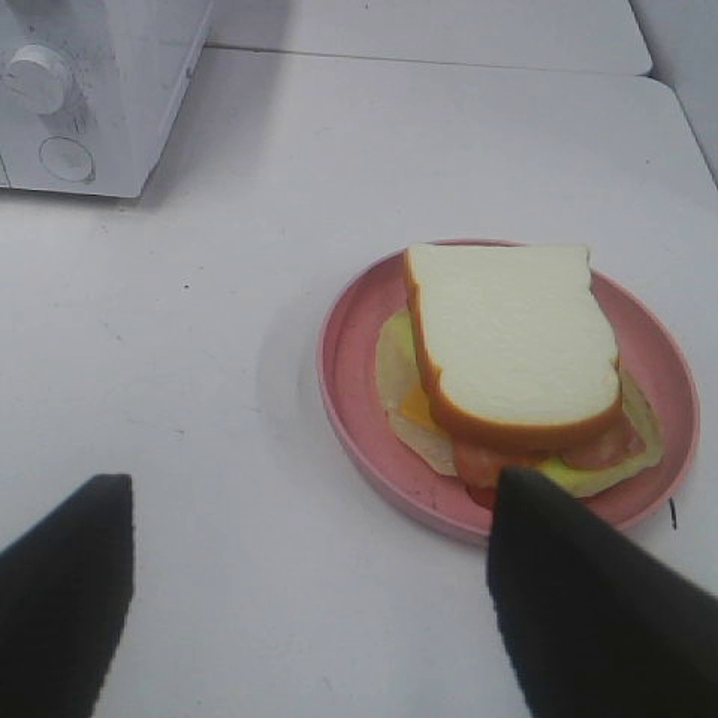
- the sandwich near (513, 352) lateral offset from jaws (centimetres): right by 11.2
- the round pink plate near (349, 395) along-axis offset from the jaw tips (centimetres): 28.6
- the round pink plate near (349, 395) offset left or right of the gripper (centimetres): right by 2.8
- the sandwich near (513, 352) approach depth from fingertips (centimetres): 26.1
